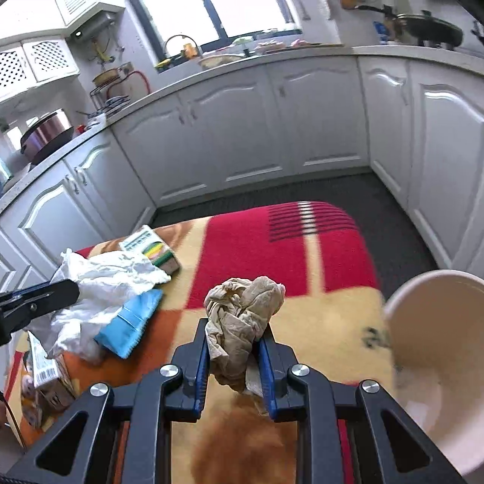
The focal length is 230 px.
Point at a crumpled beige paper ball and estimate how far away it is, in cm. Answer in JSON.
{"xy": [242, 302], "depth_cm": 11.1}
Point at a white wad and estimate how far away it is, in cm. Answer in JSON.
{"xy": [106, 287], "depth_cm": 12.8}
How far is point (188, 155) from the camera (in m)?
1.176
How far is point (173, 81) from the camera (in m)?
1.225
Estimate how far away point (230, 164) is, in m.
1.202
